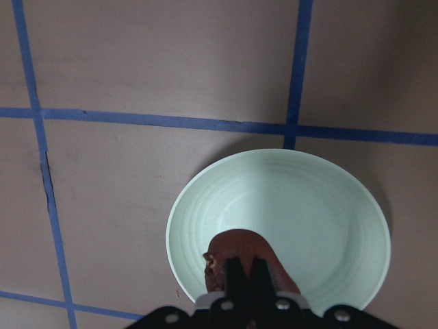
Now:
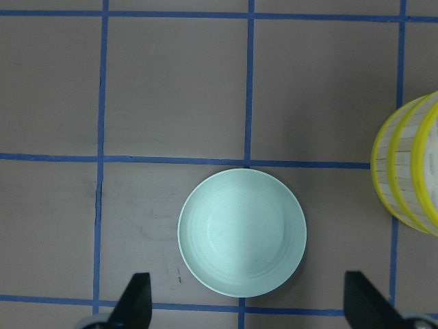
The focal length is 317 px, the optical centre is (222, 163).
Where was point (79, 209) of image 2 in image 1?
[22, 189]
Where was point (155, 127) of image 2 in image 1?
[118, 56]
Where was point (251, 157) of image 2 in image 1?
[300, 122]
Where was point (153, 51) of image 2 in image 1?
out of view
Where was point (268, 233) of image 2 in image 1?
[318, 248]
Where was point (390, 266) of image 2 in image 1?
out of view
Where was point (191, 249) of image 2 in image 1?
[191, 262]
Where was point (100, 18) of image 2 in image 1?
out of view
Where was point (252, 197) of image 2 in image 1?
[296, 192]
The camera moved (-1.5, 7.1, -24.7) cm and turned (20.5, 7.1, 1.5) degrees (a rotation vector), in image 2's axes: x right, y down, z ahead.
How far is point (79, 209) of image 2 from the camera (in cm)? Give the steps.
Match in image 1: (22, 189)
Lens distortion: small
Corrected for the turn = (22, 189) rotated by (-20.5, -7.1, -1.5) degrees = (-63, 329)
Parallax in x = -63 - 79 = -142 px
Pixels from centre = -63 - 222 = -285 px
Depth = (focal length * move right - pixels from centre * move ahead) / parallax = (317 * (-1.5) - (-285) * (-24.7)) / (-142) = (-475.5 - 7039.5) / (-142) = -7515 / (-142) = 52.9 cm
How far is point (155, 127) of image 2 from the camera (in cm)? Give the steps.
Match in image 1: (118, 56)
Lens distortion: small
Corrected for the turn = (118, 56) rotated by (-20.5, -7.1, -1.5) degrees = (78, 174)
Parallax in x = 78 - 155 = -77 px
Pixels from centre = 78 - 222 = -144 px
Depth = (focal length * move right - pixels from centre * move ahead) / parallax = (317 * (-1.5) - (-144) * (-24.7)) / (-77) = (-475.5 - 3556.8) / (-77) = -4032.3 / (-77) = 52.4 cm
